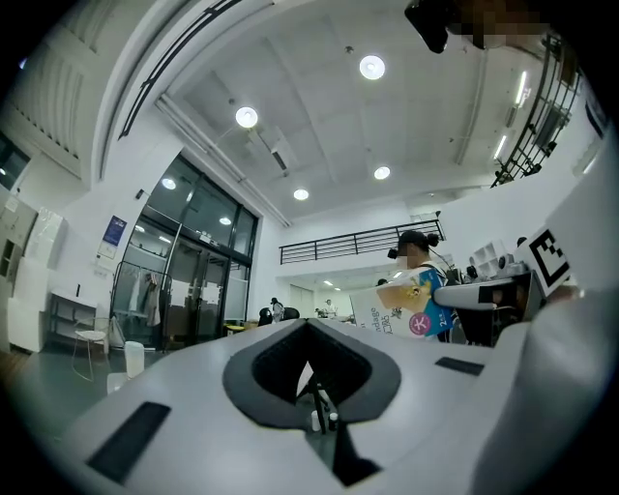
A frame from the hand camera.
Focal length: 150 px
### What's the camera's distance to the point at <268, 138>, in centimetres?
about 316.0 centimetres

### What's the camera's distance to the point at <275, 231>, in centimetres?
about 567.9 centimetres

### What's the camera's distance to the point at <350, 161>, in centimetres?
about 448.0 centimetres

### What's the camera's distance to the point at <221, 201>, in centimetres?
about 377.2 centimetres

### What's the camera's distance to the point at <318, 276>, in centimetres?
about 512.5 centimetres

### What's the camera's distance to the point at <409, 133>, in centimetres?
about 332.8 centimetres

